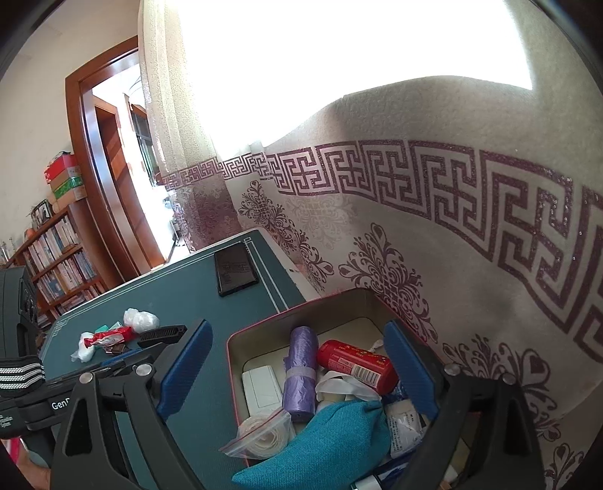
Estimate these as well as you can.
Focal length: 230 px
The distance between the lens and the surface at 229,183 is fifty-four centimetres.
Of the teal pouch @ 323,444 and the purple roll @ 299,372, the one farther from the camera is the purple roll.
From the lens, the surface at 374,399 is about sixteen centimetres away.
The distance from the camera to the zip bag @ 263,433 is thirteen centimetres.
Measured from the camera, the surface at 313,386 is twenty centimetres away.
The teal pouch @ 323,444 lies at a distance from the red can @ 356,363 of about nine centimetres.
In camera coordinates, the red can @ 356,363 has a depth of nineteen centimetres.
